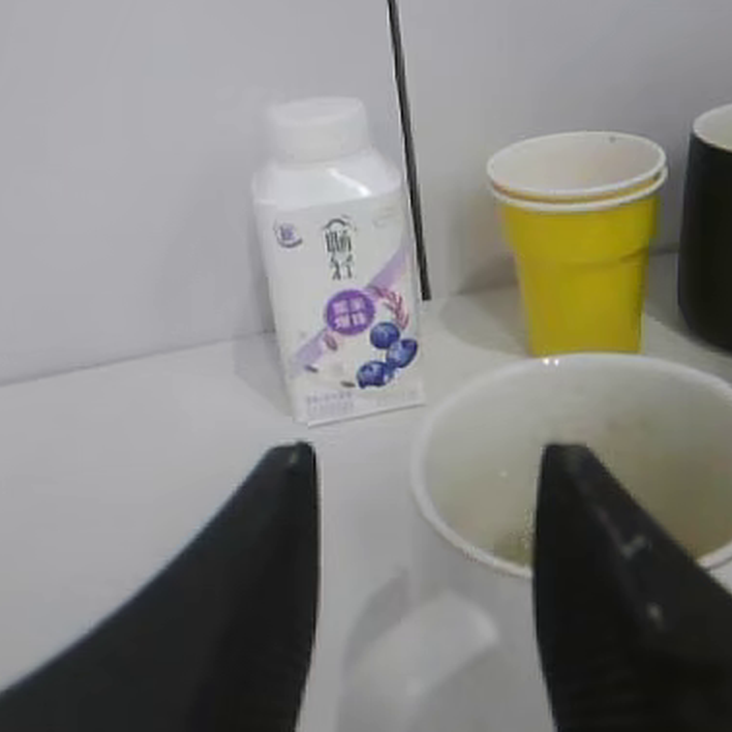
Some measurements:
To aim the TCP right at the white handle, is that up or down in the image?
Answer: down
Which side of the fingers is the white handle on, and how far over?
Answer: right 0.7 cm
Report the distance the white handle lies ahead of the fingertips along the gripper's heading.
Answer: 4.4 cm
